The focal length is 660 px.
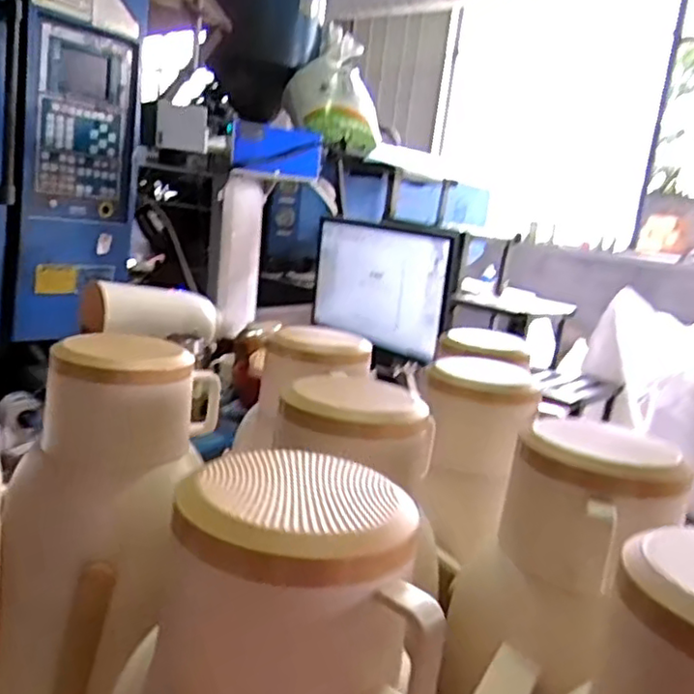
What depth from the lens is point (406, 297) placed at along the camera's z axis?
1.45m

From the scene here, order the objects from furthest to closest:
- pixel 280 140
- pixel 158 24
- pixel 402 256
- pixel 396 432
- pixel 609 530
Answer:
pixel 158 24 → pixel 280 140 → pixel 402 256 → pixel 396 432 → pixel 609 530

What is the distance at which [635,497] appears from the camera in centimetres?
37.7

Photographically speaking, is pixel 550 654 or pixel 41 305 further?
pixel 41 305

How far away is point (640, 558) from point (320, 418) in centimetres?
22.4

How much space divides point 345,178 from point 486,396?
2333mm

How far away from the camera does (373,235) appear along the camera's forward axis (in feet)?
4.90

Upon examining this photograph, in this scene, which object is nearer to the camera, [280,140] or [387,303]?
[387,303]

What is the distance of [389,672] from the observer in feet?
0.87

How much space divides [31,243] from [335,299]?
0.79 m

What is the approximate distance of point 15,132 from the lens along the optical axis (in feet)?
5.13

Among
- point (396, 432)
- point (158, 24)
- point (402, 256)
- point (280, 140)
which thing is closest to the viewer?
point (396, 432)

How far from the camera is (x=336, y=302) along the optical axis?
162.8 cm

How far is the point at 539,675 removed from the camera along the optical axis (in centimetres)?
35.8

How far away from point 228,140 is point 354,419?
51.02 inches

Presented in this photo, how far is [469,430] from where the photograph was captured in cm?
56.3

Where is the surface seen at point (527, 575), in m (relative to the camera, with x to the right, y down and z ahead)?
(0.107, 0.136, 0.391)

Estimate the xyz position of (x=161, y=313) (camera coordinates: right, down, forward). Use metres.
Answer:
(-0.431, -0.078, 1.535)

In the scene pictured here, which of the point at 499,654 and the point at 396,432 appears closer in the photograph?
the point at 499,654

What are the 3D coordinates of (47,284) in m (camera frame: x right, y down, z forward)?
(-0.788, -0.164, 1.735)

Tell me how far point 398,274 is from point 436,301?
0.11 metres

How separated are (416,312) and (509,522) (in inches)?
40.82

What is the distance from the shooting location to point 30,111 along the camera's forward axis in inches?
62.46
